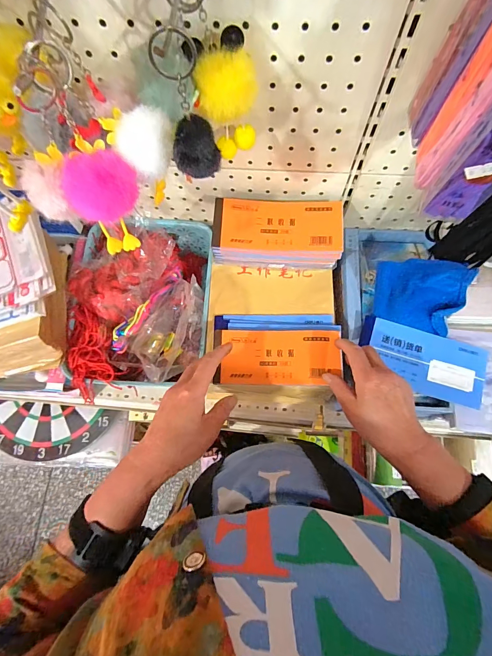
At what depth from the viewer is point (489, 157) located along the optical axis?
22.6cm

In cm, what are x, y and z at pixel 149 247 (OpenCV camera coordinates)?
(-14.6, -12.1, 50.9)

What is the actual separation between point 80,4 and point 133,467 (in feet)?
1.336

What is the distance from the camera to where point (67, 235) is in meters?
0.562

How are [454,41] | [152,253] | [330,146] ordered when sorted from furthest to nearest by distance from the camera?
[152,253]
[330,146]
[454,41]

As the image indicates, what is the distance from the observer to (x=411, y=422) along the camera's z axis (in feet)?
1.198

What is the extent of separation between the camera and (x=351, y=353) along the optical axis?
1.339ft

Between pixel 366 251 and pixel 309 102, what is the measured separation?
0.813 feet

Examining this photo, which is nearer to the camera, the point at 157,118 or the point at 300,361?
the point at 157,118

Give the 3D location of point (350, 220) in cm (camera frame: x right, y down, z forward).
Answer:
(16.0, -16.5, 52.2)

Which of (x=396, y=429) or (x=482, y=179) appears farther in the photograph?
(x=396, y=429)

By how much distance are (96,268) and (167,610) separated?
445 millimetres

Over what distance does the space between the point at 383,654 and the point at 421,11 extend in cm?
44.8

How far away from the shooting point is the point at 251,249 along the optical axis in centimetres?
45.4

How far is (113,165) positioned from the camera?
275mm

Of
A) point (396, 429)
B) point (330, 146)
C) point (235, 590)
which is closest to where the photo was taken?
point (235, 590)

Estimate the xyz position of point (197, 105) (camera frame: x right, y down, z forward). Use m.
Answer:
(-0.043, -0.198, 0.304)

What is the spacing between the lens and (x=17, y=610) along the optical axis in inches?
10.61

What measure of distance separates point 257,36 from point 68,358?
1.414 ft

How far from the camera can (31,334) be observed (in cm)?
42.6

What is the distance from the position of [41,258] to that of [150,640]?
0.407 metres

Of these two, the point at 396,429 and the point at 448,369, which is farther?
the point at 448,369

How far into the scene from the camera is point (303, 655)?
0.176 metres
